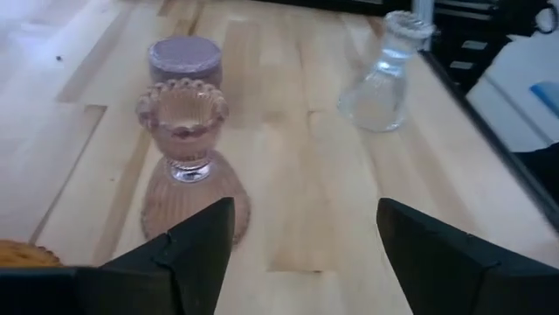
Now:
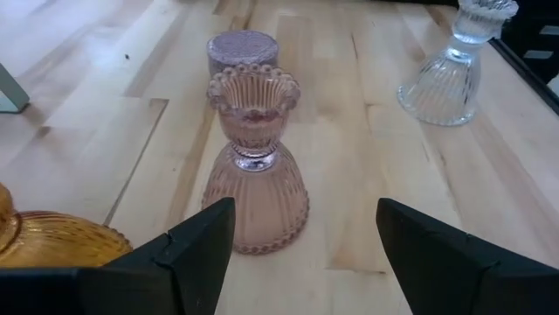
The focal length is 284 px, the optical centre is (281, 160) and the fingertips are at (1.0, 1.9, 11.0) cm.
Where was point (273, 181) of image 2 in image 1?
[210, 190]
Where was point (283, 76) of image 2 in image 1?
[214, 92]
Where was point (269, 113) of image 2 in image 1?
[197, 129]
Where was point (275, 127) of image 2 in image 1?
[206, 141]
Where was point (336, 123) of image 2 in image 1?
[279, 130]
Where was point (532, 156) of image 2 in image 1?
[451, 159]
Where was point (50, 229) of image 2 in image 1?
out of view
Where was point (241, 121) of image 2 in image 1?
[170, 137]
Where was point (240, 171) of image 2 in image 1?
[177, 182]
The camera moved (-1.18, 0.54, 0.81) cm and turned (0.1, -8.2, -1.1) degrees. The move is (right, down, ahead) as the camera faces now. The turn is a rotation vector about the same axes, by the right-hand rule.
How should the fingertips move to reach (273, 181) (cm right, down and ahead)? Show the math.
Match in image 1: (210, 190)
Lens distortion: small
Corrected for the turn = (210, 190) rotated by (-0.1, 8.2, 1.1) degrees = (251, 189)
Shift in x = 251 - 273 = -22 px
Pixels from centre = 251 - 281 = -30 px
Depth = (focal length * move right - pixels from centre * move ahead) / shift = (284 * (-1.18) - (-30) * 0.81) / (-22) = (-335.12 - (-24.3)) / (-22) = -310.82 / (-22) = 14.1 cm
Right of the camera = (x - centre x) * depth / focal length = (273 - 281) * 14.1 / 284 = -0.4 cm
Down from the camera = (y - centre y) * depth / focal length = (181 - 160) * 14.1 / 284 = 1.0 cm
Offset = (right, down, depth) - fingertips = (-0.4, 1.0, 14.1) - (1.0, 1.9, 11.0) = (-1.4, -0.9, 3.1) cm
Between the fingers? no
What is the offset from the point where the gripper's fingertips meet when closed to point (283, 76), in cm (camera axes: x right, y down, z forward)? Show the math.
Match in image 1: (214, 92)
Lens distortion: small
Corrected for the turn = (214, 92) rotated by (-0.1, 8.2, 1.1) degrees = (257, 93)
Shift in x = 257 - 283 = -26 px
Pixels from centre = 257 - 281 = -24 px
Depth = (focal length * move right - pixels from centre * move ahead) / shift = (284 * (-1.18) - (-24) * 0.81) / (-26) = (-335.12 - (-19.44)) / (-26) = -315.68 / (-26) = 12.1 cm
Right of the camera = (x - centre x) * depth / focal length = (283 - 281) * 12.1 / 284 = 0.1 cm
Down from the camera = (y - centre y) * depth / focal length = (76 - 160) * 12.1 / 284 = -3.6 cm
Offset = (right, down, depth) - fingertips = (0.1, -3.6, 12.1) - (1.0, 1.9, 11.0) = (-0.9, -5.5, 1.1) cm
Between the fingers? no
